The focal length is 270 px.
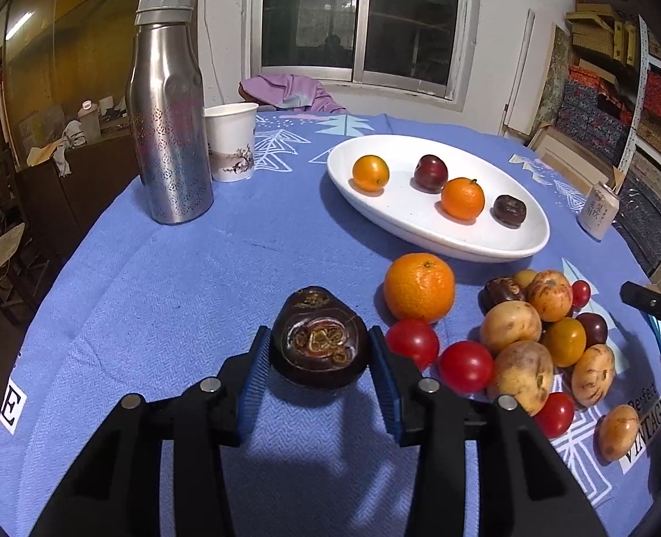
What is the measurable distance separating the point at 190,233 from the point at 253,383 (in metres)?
0.18

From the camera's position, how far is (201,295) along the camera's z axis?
0.17 meters

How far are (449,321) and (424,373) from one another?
0.157 ft

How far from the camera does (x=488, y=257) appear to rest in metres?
0.18

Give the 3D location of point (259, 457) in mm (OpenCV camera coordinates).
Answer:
(-33, 91, 105)

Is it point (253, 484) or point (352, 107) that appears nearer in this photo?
point (253, 484)

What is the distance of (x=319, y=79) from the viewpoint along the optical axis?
3.920 feet

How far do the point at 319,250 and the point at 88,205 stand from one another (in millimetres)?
1269

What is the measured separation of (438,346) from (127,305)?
0.20 meters

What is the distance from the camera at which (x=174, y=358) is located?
0.14 m

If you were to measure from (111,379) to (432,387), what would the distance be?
169mm

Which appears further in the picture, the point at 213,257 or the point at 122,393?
the point at 213,257

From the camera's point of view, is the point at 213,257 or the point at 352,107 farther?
the point at 352,107

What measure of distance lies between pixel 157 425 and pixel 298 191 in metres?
0.26

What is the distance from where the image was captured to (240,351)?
14.6 cm

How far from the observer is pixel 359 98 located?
1185 mm

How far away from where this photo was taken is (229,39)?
2.931 feet

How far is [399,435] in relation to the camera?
6.4 cm

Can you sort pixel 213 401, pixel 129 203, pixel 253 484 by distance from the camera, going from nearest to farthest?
pixel 213 401, pixel 253 484, pixel 129 203

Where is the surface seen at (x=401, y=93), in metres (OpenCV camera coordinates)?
(0.380, -0.904, 1.169)

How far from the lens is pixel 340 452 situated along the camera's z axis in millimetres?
111

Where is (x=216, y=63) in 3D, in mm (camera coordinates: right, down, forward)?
(-550, -1015, 976)

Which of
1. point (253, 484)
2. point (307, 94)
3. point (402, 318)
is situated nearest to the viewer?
point (253, 484)
